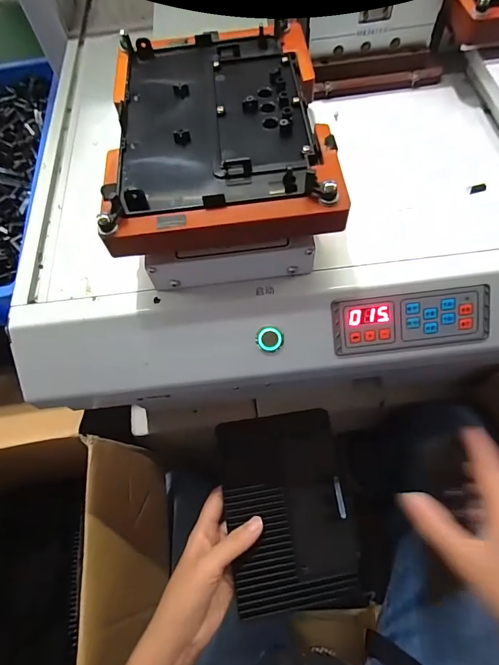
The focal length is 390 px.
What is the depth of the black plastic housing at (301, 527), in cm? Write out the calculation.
Edge pixels: (275, 415), (304, 609)
Physical size ≈ 20.8 cm
Size in the image = √((304 − 275)² + (609 − 415)²) = 196 px
Depth = focal length × physical size / size in the image = 390 × 20.8 / 196 = 41.4 cm
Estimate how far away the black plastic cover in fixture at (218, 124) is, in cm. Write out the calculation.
Edge pixels: (120, 147), (317, 147)
Physical size ≈ 14.6 cm
Size in the image = 317 − 120 = 197 px
Depth = focal length × physical size / size in the image = 390 × 14.6 / 197 = 28.9 cm
